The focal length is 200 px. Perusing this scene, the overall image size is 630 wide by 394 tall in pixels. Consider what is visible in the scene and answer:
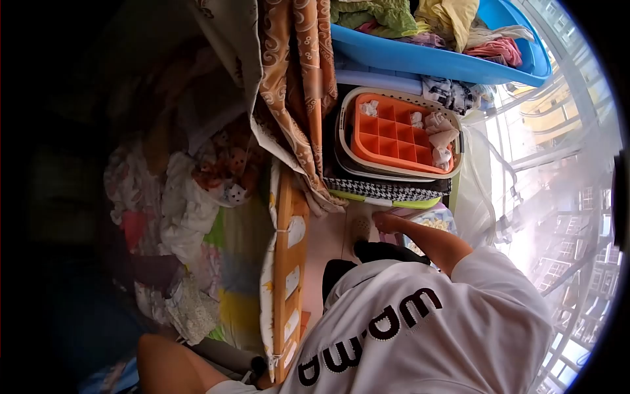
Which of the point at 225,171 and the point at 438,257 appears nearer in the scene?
the point at 438,257

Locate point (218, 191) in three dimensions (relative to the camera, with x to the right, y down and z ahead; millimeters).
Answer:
(-391, -34, 709)

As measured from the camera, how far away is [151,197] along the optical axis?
2.618 feet

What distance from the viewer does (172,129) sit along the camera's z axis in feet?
2.749

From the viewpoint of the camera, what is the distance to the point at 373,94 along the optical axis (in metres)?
0.530

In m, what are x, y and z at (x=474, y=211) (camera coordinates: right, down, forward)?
(0.634, 0.048, 0.654)

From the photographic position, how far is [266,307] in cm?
55.6

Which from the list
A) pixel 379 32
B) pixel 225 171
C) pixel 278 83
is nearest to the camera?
pixel 278 83

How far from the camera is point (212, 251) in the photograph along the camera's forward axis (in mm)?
803

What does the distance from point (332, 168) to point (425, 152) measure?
0.338 metres

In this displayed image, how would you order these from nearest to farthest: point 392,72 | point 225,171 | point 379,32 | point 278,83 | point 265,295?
point 278,83 → point 379,32 → point 392,72 → point 265,295 → point 225,171

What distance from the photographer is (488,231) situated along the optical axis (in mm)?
590

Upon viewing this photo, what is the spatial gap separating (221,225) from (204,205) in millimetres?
119

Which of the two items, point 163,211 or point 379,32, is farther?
point 163,211

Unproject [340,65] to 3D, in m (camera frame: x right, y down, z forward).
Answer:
(0.059, -0.392, 0.491)

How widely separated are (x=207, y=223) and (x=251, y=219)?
21.0 centimetres

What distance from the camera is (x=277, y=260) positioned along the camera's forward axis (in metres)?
0.561

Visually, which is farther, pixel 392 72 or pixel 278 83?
pixel 392 72

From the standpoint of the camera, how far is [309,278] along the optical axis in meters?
1.113

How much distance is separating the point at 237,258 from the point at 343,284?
537 millimetres

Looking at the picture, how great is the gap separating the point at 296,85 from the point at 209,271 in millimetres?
857

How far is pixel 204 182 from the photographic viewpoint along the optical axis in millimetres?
715

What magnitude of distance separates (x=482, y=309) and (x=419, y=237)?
32.2cm
